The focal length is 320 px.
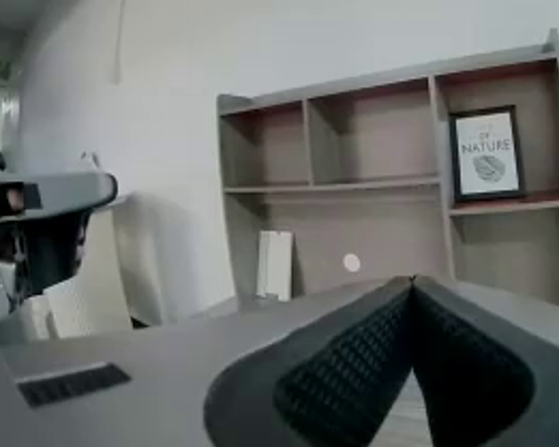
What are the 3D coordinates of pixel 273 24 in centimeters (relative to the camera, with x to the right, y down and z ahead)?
(-5.8, -59.9, 90.6)

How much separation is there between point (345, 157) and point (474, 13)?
1.625ft

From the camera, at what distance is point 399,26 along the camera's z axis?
651mm

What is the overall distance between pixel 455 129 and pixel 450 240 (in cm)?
25.0

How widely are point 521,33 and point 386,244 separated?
621 millimetres

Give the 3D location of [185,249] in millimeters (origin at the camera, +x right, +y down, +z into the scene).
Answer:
(-369, 106, 1386)

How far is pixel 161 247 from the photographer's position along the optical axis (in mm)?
1508

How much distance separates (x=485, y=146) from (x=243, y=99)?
0.706 meters

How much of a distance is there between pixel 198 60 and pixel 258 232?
0.669m

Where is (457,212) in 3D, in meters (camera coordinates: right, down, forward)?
(0.330, -0.005, 0.560)

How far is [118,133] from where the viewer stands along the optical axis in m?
1.653

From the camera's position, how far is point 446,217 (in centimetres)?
57.6

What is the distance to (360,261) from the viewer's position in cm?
87.8

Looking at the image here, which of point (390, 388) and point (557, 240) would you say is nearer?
point (390, 388)

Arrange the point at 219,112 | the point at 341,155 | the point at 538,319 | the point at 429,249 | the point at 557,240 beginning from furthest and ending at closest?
the point at 219,112 > the point at 341,155 > the point at 429,249 > the point at 557,240 > the point at 538,319

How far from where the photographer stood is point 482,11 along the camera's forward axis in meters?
0.511

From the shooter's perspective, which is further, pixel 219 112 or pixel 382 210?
pixel 219 112

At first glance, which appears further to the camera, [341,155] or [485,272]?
[341,155]

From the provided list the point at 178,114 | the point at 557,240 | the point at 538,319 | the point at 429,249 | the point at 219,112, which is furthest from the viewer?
the point at 178,114

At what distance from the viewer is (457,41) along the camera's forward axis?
0.570m

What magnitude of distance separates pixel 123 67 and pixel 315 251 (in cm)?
138.0

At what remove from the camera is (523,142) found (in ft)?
1.760

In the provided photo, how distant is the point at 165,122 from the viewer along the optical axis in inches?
53.16
